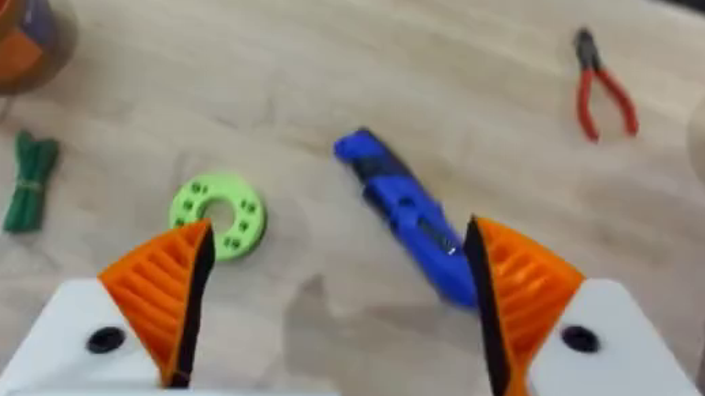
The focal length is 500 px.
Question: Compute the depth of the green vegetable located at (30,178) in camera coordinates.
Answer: 467 mm.

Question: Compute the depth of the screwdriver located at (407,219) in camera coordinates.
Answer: 460 mm.

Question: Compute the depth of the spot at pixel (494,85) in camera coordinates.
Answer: 546 mm.

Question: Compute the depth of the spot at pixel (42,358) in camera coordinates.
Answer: 114 mm.

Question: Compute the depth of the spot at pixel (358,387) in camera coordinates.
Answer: 463 mm.

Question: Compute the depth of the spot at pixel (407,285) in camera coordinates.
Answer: 488 mm.

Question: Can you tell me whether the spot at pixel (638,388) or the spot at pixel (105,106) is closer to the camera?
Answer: The spot at pixel (638,388).

